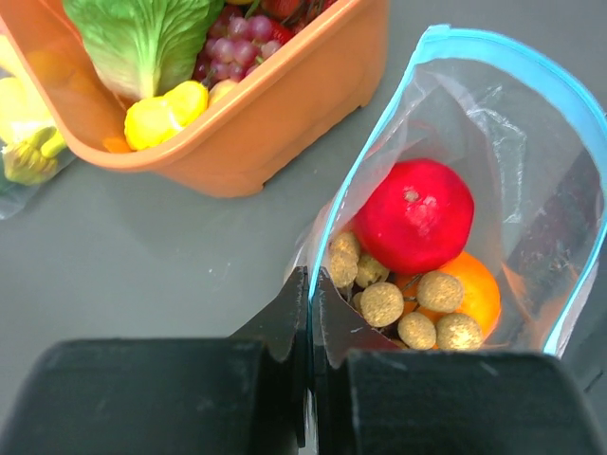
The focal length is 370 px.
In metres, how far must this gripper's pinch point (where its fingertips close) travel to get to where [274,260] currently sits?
0.224

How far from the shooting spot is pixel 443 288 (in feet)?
0.729

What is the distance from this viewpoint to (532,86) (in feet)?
0.561

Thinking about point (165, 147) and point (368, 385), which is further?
point (165, 147)

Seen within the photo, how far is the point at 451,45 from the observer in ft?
0.545

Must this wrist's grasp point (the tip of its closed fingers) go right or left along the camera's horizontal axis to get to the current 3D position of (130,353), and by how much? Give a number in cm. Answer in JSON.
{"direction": "left", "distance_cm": 1.7}

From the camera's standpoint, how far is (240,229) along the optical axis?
384 millimetres

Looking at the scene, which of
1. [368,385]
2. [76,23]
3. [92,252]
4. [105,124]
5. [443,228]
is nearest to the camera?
[368,385]

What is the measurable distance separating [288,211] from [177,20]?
0.620 feet

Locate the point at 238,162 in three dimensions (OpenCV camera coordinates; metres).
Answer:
(-0.055, -0.051, 0.291)

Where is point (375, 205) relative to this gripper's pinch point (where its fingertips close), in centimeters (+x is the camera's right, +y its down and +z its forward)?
(3.9, -3.3, 7.1)

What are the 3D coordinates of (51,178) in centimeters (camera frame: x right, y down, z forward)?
(-31.6, -6.1, 45.1)

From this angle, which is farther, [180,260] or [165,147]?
[180,260]

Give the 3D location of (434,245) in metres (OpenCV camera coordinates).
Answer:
(0.074, 0.010, 0.216)

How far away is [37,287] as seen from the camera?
1.403ft

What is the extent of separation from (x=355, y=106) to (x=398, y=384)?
34.5 centimetres

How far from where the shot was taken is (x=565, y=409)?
3.0 cm

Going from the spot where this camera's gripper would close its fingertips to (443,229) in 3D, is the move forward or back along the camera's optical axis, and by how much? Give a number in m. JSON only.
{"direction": "forward", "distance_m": 0.065}

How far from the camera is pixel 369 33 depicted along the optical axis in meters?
0.257

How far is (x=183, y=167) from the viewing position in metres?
0.258

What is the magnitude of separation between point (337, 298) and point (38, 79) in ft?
0.916

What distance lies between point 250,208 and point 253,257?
52mm

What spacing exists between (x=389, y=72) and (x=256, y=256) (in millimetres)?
232

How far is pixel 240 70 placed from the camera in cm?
29.4

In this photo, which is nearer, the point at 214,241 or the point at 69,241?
the point at 214,241

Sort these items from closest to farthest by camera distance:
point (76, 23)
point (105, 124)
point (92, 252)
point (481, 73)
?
point (481, 73) < point (76, 23) < point (105, 124) < point (92, 252)

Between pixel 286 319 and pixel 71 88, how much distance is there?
0.981 ft
